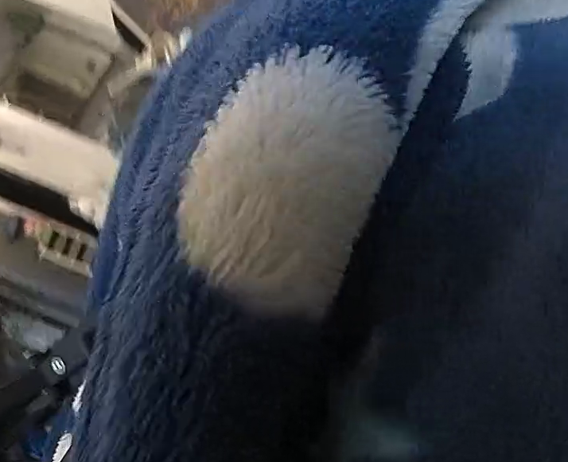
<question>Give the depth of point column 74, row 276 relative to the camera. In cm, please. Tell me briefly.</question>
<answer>Point column 74, row 276 sits 409 cm from the camera.</answer>
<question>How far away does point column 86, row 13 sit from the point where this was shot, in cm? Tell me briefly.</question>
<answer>The camera is separated from point column 86, row 13 by 184 cm.</answer>
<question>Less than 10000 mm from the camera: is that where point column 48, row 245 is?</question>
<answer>yes</answer>
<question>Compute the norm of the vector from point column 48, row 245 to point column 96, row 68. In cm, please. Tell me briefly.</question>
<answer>From point column 48, row 245 to point column 96, row 68 it is 162 cm.</answer>
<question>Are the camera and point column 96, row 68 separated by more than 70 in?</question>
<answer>yes</answer>
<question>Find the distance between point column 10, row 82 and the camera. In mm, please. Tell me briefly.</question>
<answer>Relative to the camera, point column 10, row 82 sits at a depth of 3248 mm.</answer>
